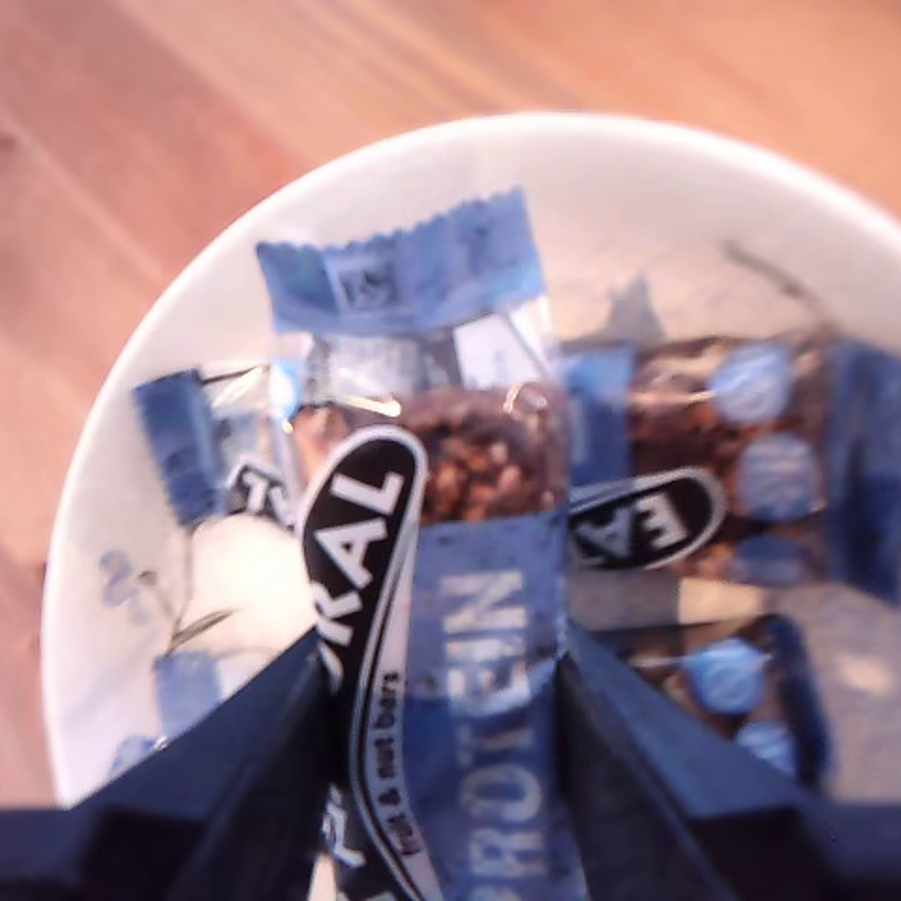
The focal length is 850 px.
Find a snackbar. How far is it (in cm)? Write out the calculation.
Pixel: (451, 622)
Opposite edges: (311, 576), (566, 543)
Span in the image = sqrt((566 - 311)**2 + (576 - 543)**2) = 257 px
Real span ~ 3.3 cm
Distance = focal length * real span / span in the image = 850 * 3.3 / 257 = 10.9 cm
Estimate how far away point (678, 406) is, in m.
0.129
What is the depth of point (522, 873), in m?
0.112
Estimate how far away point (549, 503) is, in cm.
10.6
